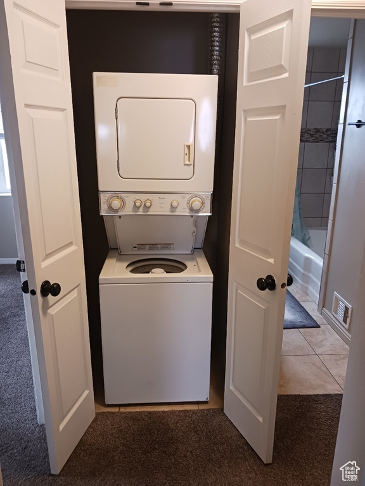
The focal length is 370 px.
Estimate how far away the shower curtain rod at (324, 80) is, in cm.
354.5
